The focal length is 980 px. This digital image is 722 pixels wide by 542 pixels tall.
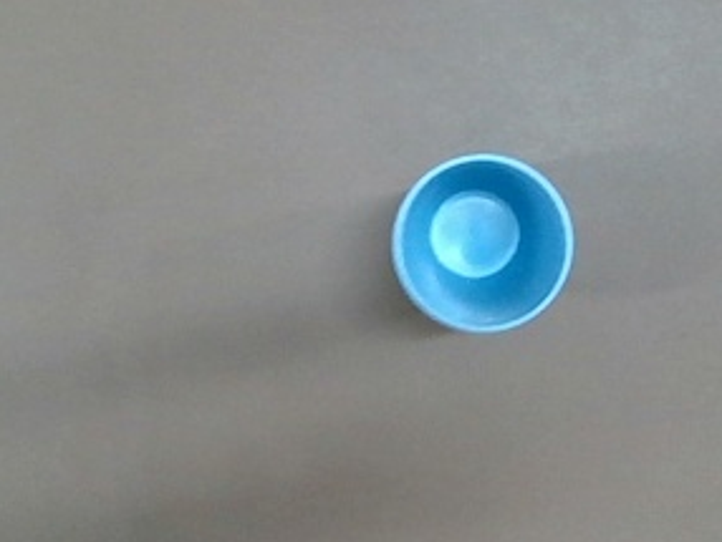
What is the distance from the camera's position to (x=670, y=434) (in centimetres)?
53.1

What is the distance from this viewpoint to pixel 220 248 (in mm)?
546

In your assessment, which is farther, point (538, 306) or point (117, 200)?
point (117, 200)

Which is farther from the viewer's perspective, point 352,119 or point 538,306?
point 352,119

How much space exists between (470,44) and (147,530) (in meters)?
0.326

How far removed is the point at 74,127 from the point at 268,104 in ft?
0.348

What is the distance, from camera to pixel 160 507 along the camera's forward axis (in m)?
0.560

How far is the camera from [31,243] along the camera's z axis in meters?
0.554

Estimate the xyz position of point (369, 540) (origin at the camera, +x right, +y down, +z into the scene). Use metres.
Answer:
(0.005, 0.154, 0.551)

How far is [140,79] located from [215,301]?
12.6 centimetres

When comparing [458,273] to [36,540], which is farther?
[36,540]

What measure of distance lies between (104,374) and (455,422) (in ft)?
0.649

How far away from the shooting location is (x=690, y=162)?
51.8cm

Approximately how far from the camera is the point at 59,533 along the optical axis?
0.567 m

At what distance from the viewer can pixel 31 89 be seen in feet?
1.794

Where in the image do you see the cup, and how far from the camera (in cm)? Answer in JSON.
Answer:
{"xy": [485, 243], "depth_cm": 52.9}

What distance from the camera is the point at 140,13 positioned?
21.19 inches

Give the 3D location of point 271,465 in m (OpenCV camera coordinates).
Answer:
(-0.050, 0.110, 0.553)
